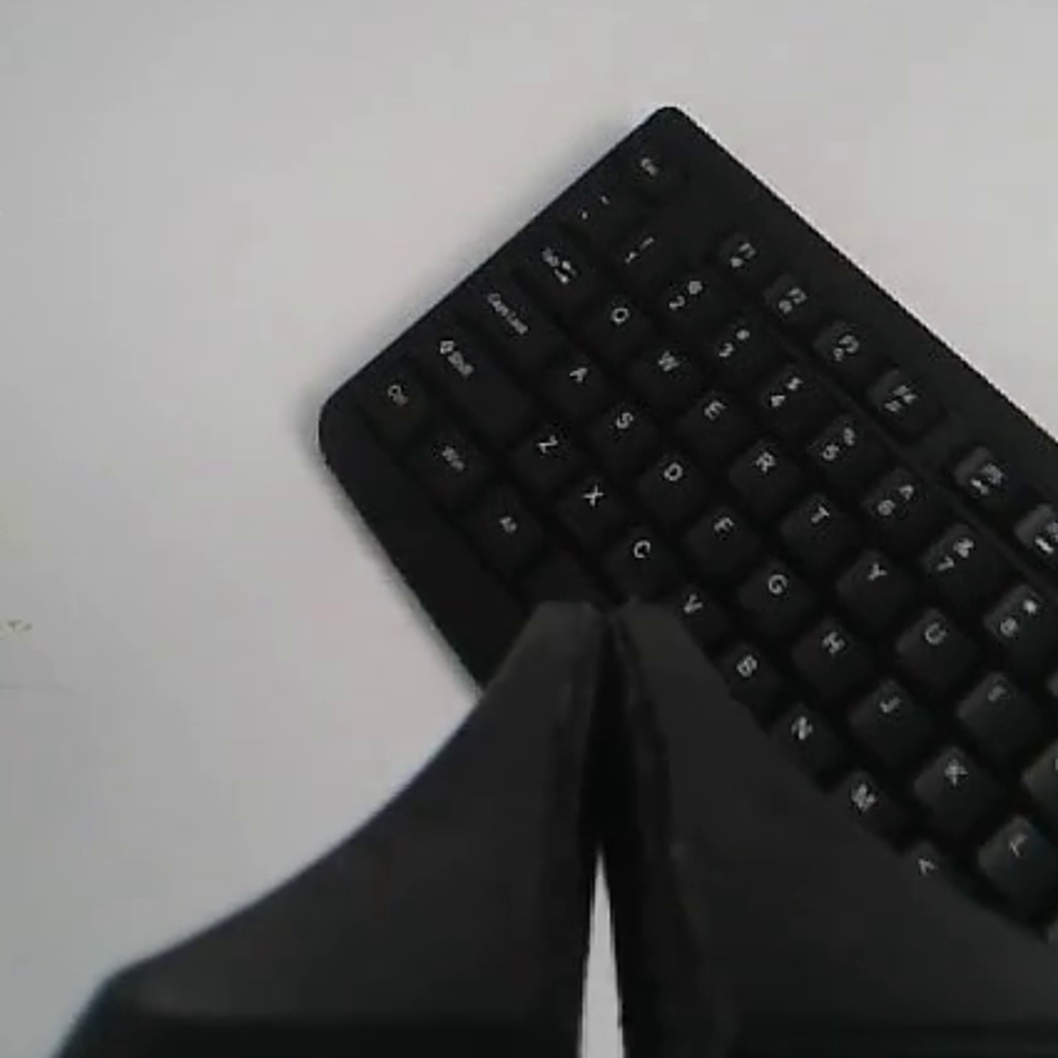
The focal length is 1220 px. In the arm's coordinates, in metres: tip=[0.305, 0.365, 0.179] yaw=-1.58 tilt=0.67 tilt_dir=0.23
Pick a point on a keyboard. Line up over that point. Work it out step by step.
Keyboard: at (665, 404)
Spot straight below the gripper: (720, 777)
Error right in the picture ≈ -0.012 m
Error up in the picture ≈ 0.092 m
Picture right, in the arm's axes = (cos(yaw), sin(yaw)) = (cos(-1.58), sin(-1.58)) = (-0.009, -1.000)
Picture up, in the arm's axes = (-sin(yaw), cos(yaw)) = (1.000, -0.009)
Move = error right × picture right + error up × picture up = -0.012 × (-0.009, -1.000) + 0.092 × (1.000, -0.009) = (0.092, 0.011) m
Target = tip + move = (0.305, 0.365) + (0.092, 0.011) = (0.397, 0.376) m
Distance to move = √(0.092² + 0.011²) = 0.093 m
Lined up already (within 0.02 m)? 0.093 ≥ 0.02, so no
